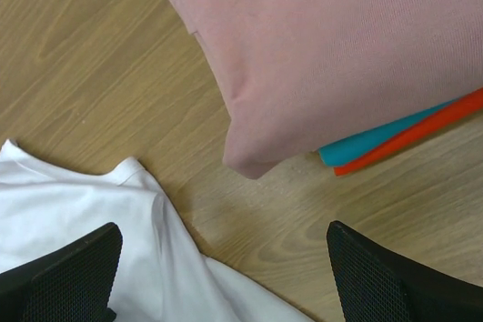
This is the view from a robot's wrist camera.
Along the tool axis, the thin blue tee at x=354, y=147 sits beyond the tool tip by 6 centimeters.
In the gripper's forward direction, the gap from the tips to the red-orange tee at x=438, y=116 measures 6 centimeters.
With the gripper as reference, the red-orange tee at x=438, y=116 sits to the right.
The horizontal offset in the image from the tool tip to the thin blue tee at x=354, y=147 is 7 centimeters to the right.
